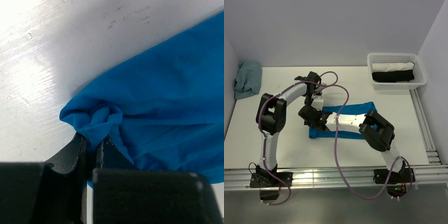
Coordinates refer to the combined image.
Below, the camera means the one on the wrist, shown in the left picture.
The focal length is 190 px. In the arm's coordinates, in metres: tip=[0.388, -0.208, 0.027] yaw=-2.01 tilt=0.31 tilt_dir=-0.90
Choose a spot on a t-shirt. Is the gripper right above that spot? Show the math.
T-shirt: at (183, 87)
Going straight down, the gripper lands at: (94, 118)
Offset right in the picture ≈ 0.064 m
Offset up in the picture ≈ 0.032 m
Picture right, in the arm's axes = (cos(yaw), sin(yaw)) = (cos(-2.01), sin(-2.01)) = (-0.425, -0.905)
Picture up, in the arm's axes = (-sin(yaw), cos(yaw)) = (0.905, -0.425)
Move = offset right · picture right + offset up · picture up = 0.064 · (-0.425, -0.905) + 0.032 · (0.905, -0.425) = (0.002, -0.072) m
New position = tip + move = (0.388, -0.208) + (0.002, -0.072) = (0.390, -0.280) m
Length of the move = √(0.002² + (-0.072)²) = 0.072 m
Lined up (within 0.02 m)? 0.072 ≥ 0.02, so no
